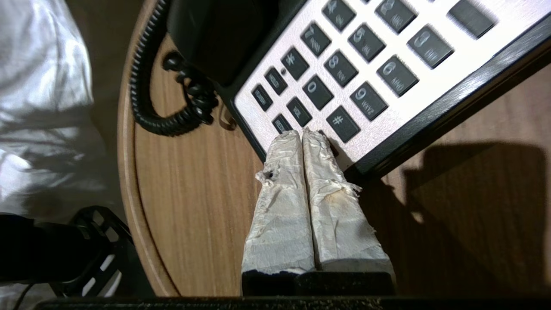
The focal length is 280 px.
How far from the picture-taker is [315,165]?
0.331 ft

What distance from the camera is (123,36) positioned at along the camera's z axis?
418 mm

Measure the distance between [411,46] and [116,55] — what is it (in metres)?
0.44

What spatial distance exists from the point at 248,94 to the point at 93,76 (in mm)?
342

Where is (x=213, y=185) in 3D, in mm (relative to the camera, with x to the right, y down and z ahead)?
(-49, 23, 219)

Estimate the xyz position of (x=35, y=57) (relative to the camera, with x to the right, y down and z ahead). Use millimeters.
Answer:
(-308, -128, 351)

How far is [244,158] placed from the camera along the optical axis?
204mm

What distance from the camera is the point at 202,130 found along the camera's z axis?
22.3 centimetres

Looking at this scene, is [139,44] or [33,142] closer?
[139,44]

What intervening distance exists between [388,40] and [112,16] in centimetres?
42.3

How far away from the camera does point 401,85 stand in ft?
0.36

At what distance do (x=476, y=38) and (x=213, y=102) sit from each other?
0.460 ft

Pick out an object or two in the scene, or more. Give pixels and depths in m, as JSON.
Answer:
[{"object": "keypad", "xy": [344, 68], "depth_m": 0.124}]

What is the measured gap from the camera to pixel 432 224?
0.14 metres

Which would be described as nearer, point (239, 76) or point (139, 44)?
point (239, 76)

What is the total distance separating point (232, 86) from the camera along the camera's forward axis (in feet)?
0.55

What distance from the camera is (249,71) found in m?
0.16

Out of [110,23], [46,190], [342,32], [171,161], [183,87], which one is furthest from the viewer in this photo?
[46,190]
